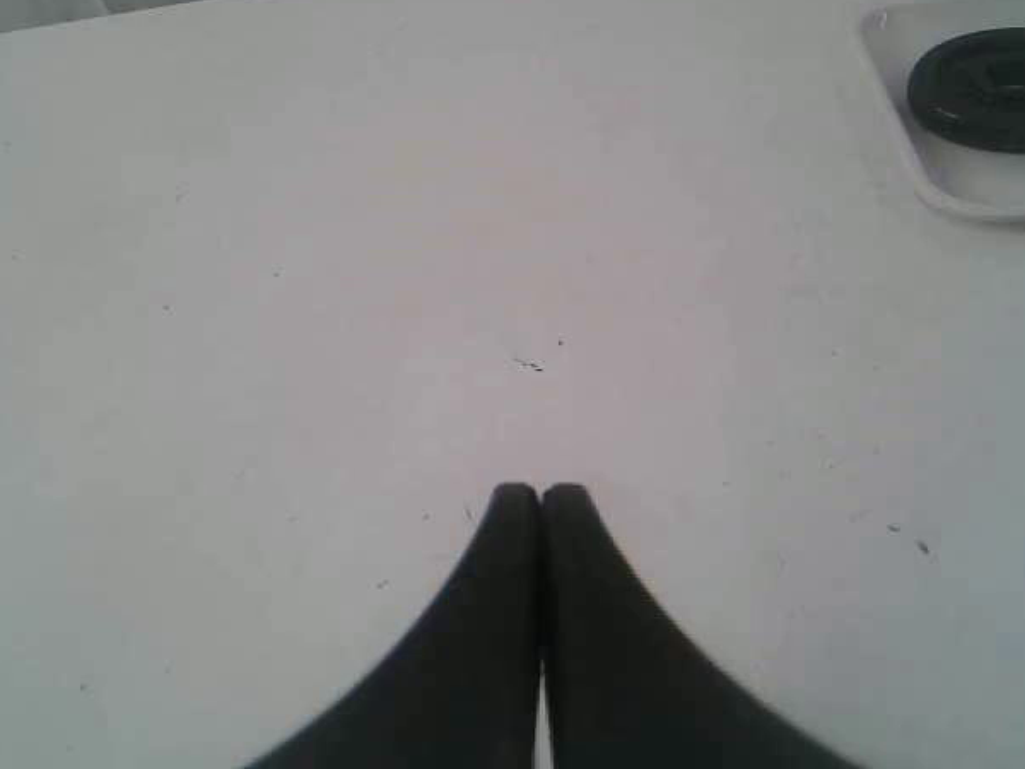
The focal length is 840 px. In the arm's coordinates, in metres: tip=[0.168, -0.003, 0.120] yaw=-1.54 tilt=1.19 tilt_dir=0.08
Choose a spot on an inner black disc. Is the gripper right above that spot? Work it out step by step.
Inner black disc: at (996, 89)
Where the gripper would land: below the picture
Error right in the picture ≈ 0.204 m
Error up in the picture ≈ 0.297 m
Picture right, in the arm's axes = (cos(yaw), sin(yaw)) = (cos(-1.54), sin(-1.54)) = (0.031, -1.000)
Picture up, in the arm's axes = (-sin(yaw), cos(yaw)) = (1.000, 0.031)
Move = error right × picture right + error up × picture up = 0.204 × (0.031, -1.000) + 0.297 × (1.000, 0.031) = (0.303, -0.195) m
Goal = tip + move = (0.168, -0.003) + (0.303, -0.195) = (0.471, -0.198) m
Distance to move = √(0.303² + (-0.195)²) = 0.360 m
Lined up (within 0.02 m)? 0.360 ≥ 0.02, so no
